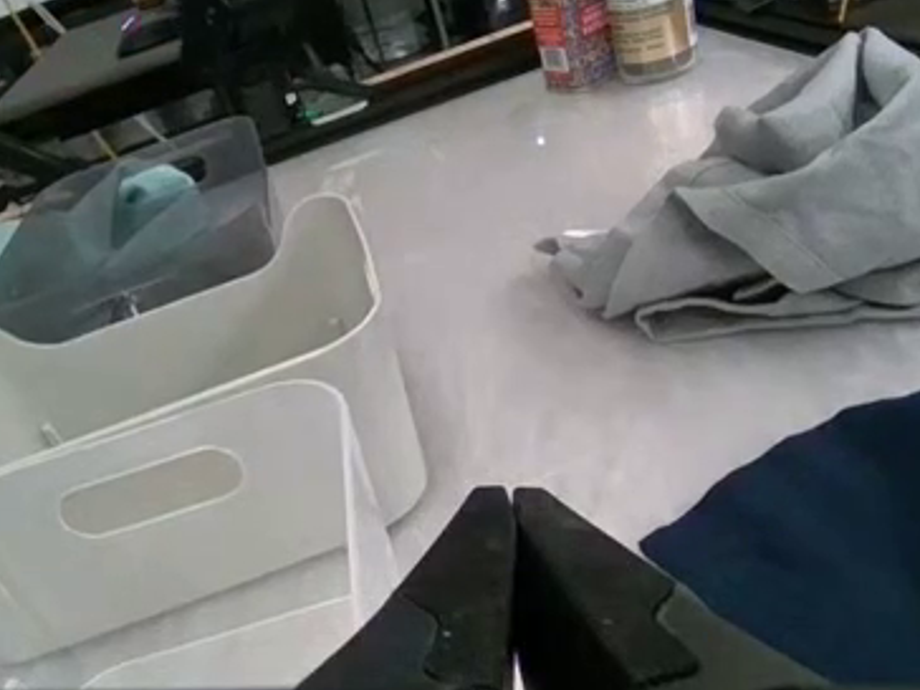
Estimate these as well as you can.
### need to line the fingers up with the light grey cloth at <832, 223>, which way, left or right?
Right

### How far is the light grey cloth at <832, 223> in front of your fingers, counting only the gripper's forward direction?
205 mm

